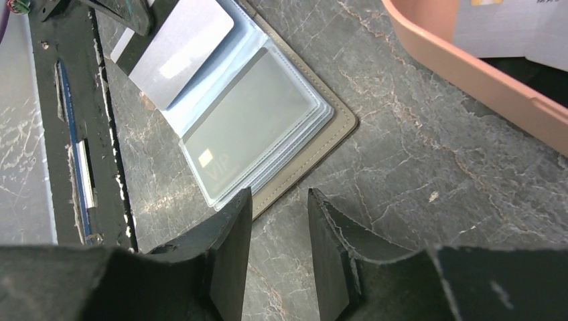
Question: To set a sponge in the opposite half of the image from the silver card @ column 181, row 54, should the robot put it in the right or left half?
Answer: right

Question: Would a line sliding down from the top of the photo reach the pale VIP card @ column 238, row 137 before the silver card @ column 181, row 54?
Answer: no

